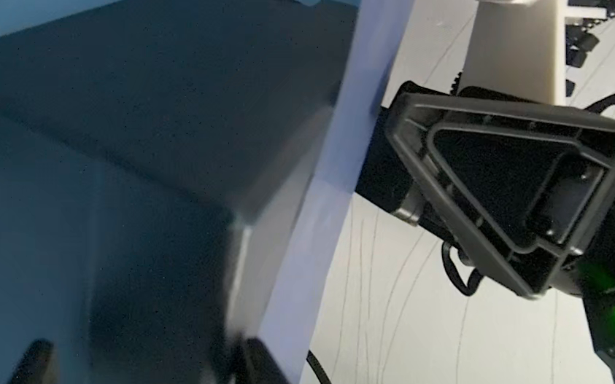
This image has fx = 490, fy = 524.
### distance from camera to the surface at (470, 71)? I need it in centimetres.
Looks like 28.6 cm.

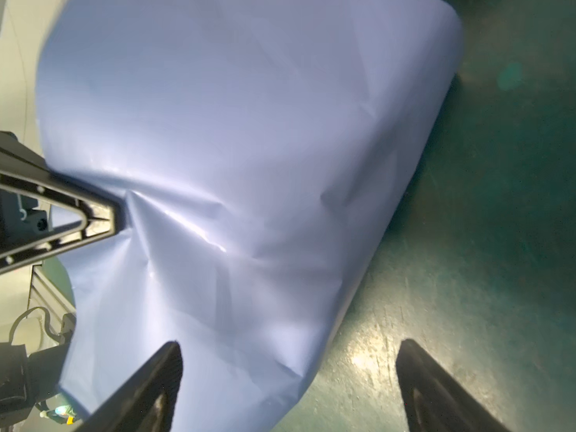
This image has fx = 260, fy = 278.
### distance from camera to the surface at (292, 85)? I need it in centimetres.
Looks like 10.3 cm.

